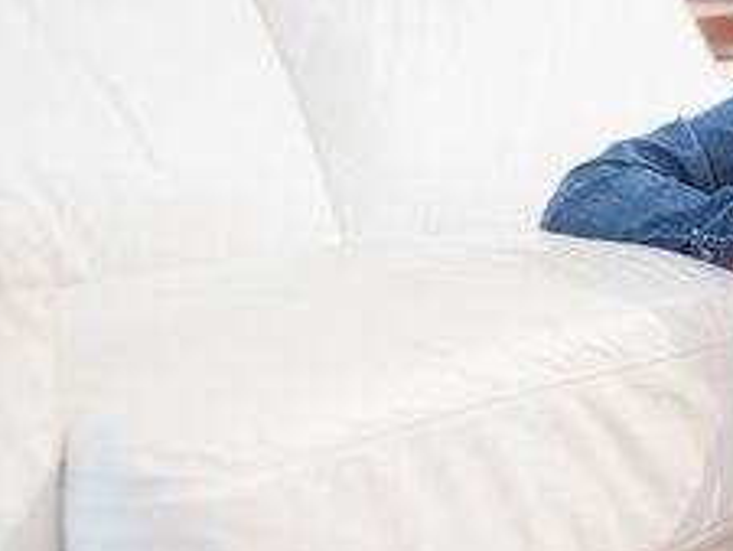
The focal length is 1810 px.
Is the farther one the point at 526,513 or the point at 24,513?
the point at 526,513

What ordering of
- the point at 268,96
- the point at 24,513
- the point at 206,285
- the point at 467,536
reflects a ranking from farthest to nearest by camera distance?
the point at 268,96, the point at 206,285, the point at 467,536, the point at 24,513

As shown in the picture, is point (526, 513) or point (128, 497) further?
point (526, 513)

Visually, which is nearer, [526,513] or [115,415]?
[115,415]

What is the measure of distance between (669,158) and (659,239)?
107 mm

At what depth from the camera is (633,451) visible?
1415 millimetres

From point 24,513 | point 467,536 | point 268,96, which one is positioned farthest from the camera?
point 268,96

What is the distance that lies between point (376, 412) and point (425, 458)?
5cm

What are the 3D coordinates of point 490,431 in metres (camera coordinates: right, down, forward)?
(0.09, 0.11, 1.28)

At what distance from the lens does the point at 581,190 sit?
1745 mm

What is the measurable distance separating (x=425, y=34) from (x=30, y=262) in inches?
45.5

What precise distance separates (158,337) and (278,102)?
2.32 ft

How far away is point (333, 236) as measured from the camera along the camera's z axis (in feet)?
6.53

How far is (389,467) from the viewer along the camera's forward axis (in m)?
1.20

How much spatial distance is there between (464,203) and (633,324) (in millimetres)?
640

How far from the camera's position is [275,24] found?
2.12m

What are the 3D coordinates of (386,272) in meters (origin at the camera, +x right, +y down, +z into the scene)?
(0.02, 0.00, 1.58)

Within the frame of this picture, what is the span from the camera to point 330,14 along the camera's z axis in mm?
2117

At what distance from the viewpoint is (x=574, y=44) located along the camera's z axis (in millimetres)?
2271

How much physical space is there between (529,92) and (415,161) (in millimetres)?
200

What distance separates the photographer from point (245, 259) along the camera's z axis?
6.00 ft

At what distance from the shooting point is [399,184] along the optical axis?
2.05 meters

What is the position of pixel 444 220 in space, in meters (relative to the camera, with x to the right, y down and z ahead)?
(0.09, -0.06, 2.06)
